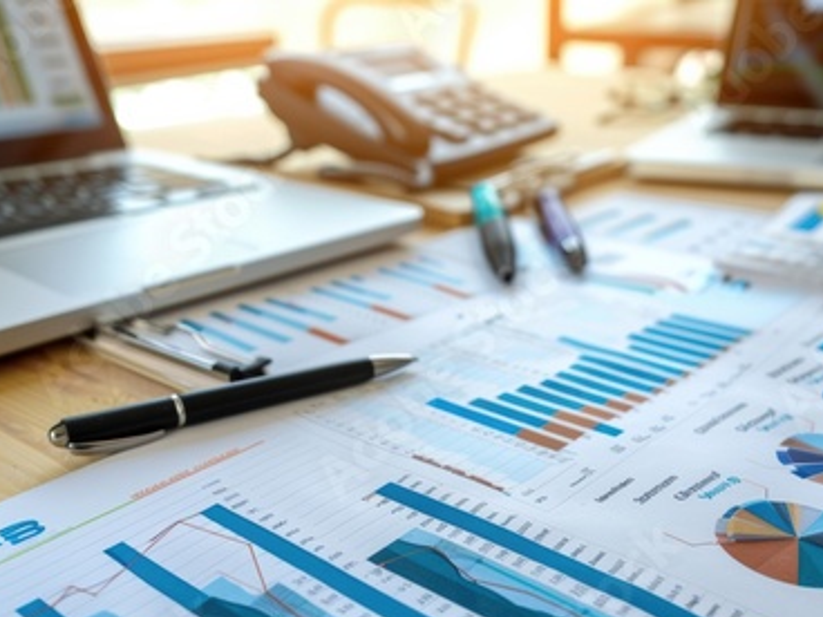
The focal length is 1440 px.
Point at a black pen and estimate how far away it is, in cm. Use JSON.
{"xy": [211, 403], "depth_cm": 52.2}
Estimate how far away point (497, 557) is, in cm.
45.0
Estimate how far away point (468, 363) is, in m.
0.57
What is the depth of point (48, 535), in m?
0.46
